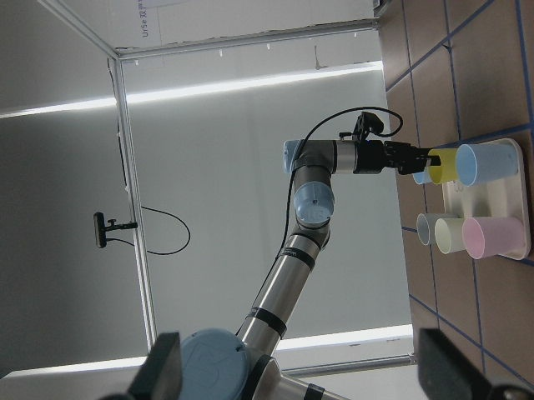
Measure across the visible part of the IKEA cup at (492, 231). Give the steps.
Real size ≈ 6.5 cm
Edge pixels: (492, 217), (494, 254)
Apparent size = √((494 - 492)² + (254 - 217)²) = 37 px
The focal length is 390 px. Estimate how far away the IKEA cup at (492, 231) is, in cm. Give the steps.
Distance = focal length · real size / apparent size = 390 · 6.5 / 37 = 68.5 cm
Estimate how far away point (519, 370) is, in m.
0.76
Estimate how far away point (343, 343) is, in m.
2.35
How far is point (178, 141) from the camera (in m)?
2.22
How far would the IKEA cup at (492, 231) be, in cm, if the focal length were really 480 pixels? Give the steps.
Distance = focal length · real size / apparent size = 480 · 6.5 / 37 = 84.3 cm
